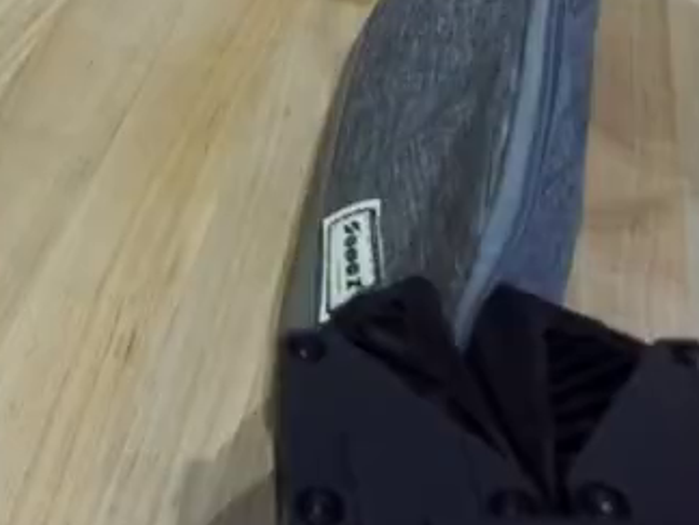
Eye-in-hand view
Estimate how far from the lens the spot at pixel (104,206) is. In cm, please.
Roughly 26.7cm from the viewpoint.
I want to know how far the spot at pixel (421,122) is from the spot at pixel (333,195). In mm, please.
Around 33mm.
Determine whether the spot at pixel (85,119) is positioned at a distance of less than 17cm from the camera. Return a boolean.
false
